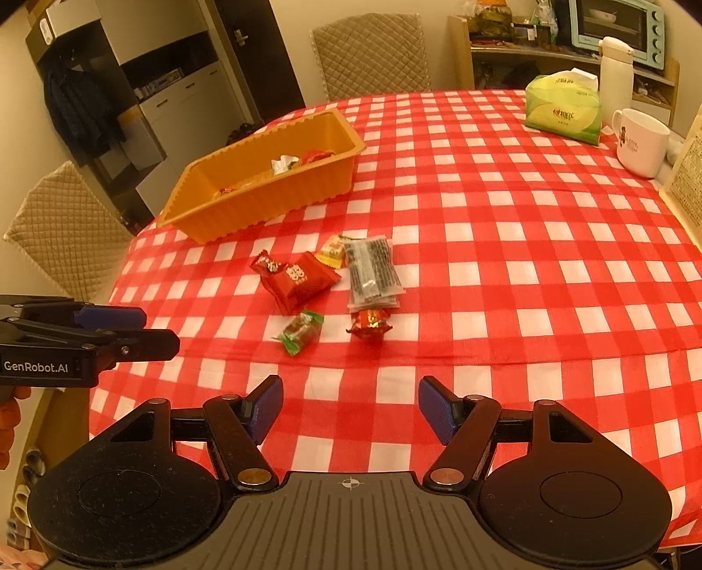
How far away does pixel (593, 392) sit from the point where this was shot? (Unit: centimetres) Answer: 18.7
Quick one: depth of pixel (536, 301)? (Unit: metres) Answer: 0.247
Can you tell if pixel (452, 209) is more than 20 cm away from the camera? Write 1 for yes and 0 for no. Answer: 1
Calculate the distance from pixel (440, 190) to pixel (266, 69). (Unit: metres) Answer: 3.205
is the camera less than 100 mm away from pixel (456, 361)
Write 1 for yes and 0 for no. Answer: 0
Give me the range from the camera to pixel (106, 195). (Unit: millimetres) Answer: 1841
